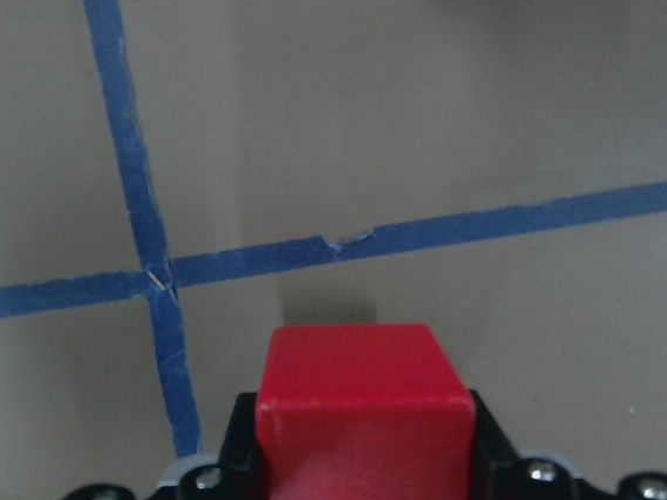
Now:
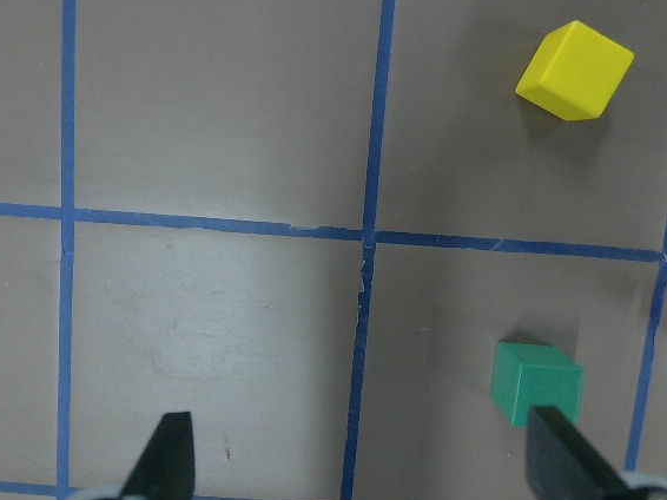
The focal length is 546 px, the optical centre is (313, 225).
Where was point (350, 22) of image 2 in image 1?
out of view
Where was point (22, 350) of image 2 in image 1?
out of view
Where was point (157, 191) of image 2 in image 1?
out of view
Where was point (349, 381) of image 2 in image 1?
out of view
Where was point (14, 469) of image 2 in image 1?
out of view
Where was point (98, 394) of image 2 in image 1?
out of view
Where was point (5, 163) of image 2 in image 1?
out of view
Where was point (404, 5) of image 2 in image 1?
out of view
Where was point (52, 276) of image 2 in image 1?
out of view
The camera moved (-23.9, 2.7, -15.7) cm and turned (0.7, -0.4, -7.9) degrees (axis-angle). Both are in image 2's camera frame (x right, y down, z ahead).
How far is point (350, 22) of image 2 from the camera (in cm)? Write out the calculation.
Same point in image 1: out of view, so can't triangulate
Depth ~ 41.4 cm
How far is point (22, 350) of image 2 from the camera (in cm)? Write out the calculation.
Same point in image 1: out of view, so can't triangulate
Depth ~ 44.6 cm
